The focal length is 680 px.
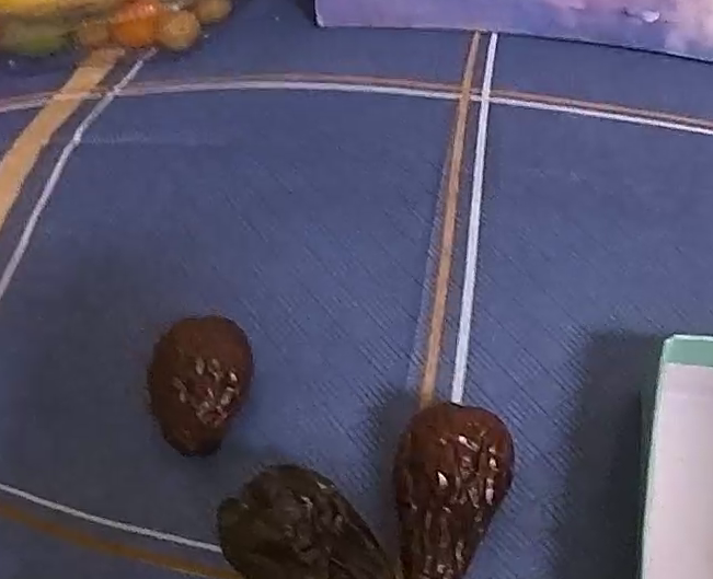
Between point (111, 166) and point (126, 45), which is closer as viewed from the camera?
point (111, 166)

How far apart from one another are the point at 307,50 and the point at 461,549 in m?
0.28

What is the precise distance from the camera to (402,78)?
0.33 metres

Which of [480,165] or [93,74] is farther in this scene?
[93,74]

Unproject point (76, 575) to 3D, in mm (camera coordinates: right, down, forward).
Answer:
(-92, 88, 189)

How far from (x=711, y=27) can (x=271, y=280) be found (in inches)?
10.85

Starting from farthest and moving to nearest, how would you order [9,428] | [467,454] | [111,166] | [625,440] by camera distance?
[111,166] > [9,428] > [625,440] > [467,454]

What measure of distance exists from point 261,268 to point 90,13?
0.749ft

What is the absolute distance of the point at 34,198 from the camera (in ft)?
0.99

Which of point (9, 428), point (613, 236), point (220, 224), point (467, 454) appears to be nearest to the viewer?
point (467, 454)

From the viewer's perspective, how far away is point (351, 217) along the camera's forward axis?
10.52 inches

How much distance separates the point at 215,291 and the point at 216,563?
0.10m

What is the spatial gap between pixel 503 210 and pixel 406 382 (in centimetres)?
8.5

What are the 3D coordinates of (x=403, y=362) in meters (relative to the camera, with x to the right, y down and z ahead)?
(0.016, 0.025, 0.225)

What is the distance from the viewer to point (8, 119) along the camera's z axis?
357mm

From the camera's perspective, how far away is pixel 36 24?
0.36m

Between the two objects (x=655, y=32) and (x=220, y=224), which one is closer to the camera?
(x=220, y=224)

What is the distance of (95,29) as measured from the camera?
0.38m

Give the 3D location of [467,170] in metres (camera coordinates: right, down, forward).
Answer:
(0.046, -0.051, 0.278)

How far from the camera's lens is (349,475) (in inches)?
7.98

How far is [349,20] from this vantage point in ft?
1.20

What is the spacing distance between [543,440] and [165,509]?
0.12 m

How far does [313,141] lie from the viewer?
29.9 centimetres
